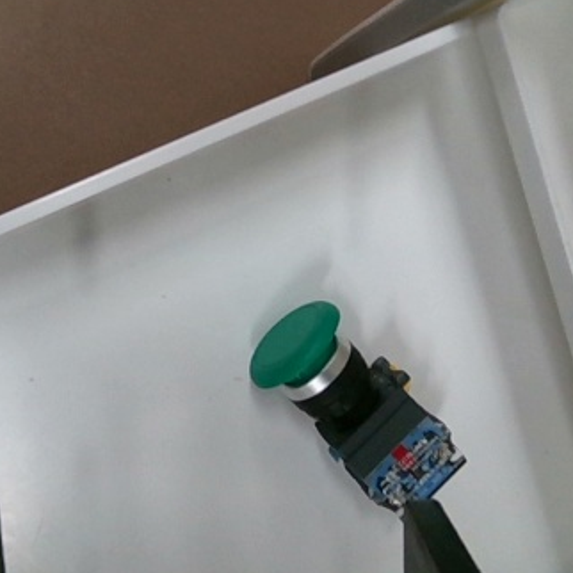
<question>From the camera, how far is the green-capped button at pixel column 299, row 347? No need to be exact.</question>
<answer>~9 inches</answer>
